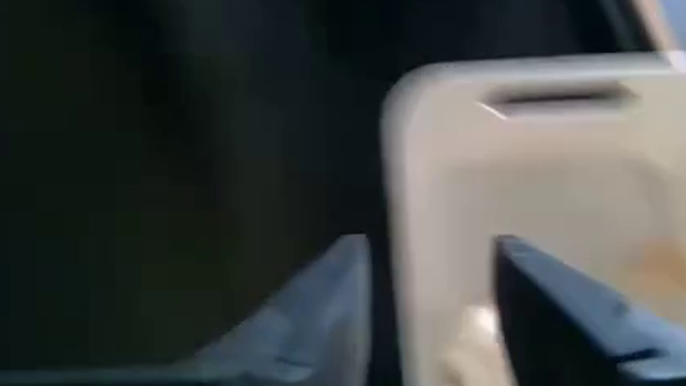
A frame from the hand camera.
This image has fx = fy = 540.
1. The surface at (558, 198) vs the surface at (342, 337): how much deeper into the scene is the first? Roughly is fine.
~0.17 meters.
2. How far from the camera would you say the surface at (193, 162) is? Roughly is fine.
~0.26 meters.
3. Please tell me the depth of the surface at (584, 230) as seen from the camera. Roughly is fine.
~0.24 meters.
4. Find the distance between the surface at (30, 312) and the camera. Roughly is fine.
~0.25 meters.
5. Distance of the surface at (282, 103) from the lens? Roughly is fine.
~0.27 meters.
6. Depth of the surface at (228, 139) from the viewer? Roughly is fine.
~0.27 meters.
